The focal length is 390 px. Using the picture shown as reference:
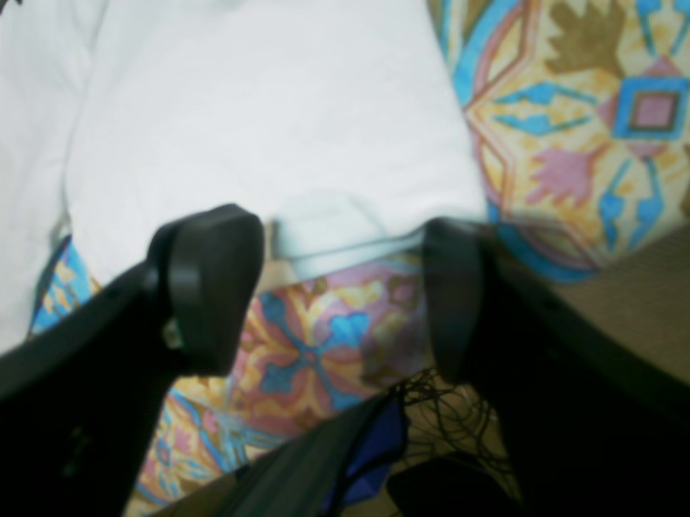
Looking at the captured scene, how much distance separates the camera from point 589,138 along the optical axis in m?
0.101

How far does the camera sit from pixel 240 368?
0.172 meters

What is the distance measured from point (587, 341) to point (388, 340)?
78mm

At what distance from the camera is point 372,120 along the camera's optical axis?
4.75 inches

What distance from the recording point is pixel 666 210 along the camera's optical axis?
9.9 centimetres

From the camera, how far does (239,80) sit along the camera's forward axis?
0.135m

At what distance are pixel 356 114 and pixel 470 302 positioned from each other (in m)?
0.069

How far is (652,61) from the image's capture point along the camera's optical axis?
9.3 cm

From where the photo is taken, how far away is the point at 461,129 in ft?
0.366

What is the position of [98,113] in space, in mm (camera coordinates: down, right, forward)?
(-63, -107, 165)

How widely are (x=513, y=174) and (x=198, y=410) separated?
0.176 metres

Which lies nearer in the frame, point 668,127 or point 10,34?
point 668,127

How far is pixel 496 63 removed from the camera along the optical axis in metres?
0.105

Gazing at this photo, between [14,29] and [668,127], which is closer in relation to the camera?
[668,127]

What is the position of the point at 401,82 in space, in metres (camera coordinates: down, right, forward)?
(-0.051, 0.016, 0.115)

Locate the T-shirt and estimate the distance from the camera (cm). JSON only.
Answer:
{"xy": [263, 107], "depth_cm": 13.4}

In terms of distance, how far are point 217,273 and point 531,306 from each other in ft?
0.207

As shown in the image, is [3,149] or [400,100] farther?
[3,149]
